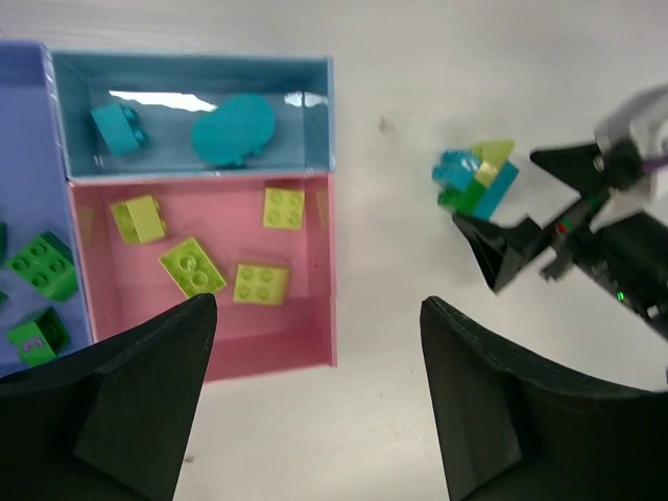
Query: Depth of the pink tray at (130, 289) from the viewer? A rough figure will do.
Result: approx. 33 centimetres
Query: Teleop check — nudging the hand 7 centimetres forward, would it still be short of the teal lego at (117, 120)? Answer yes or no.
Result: yes
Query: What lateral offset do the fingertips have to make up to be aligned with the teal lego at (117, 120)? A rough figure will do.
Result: 14 centimetres left
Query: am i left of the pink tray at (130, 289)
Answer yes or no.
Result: no
